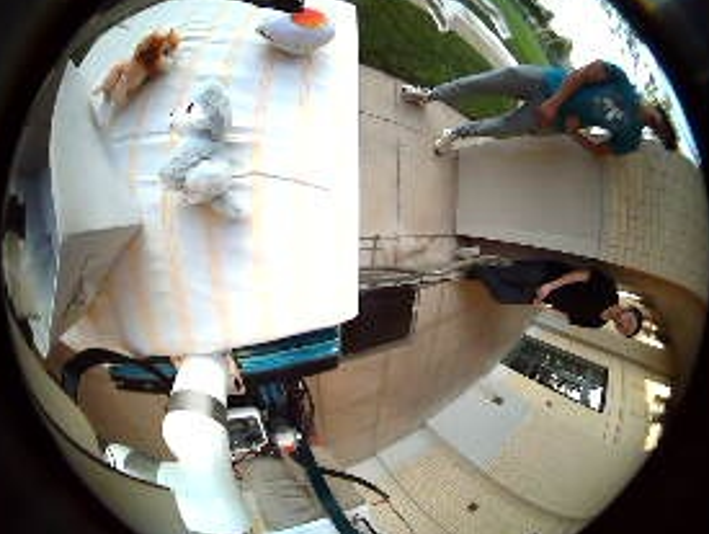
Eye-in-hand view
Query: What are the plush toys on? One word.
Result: Table
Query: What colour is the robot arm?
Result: Mostly white
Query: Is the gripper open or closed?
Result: The gripper's jaws can't be seen clearly enough to tell.
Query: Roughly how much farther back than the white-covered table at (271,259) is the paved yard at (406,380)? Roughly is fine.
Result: 5 ft
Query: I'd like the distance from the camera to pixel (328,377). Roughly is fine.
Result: 4 ft
